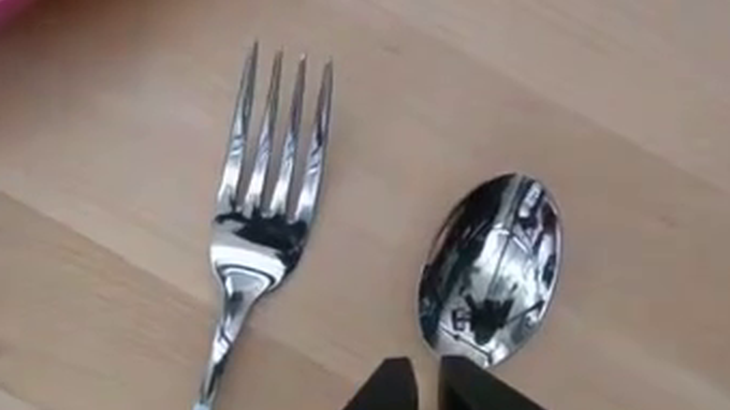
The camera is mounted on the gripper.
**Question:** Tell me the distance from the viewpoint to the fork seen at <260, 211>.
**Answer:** Roughly 186 millimeters from the viewpoint.

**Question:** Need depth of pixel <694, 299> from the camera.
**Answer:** It's roughly 185 millimeters from the lens.

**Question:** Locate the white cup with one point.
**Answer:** This image doesn't seem to have a white cup in it.

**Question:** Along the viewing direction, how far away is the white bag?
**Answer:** I don't see a white bag.

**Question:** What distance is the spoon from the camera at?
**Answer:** I'd say 168 millimeters.

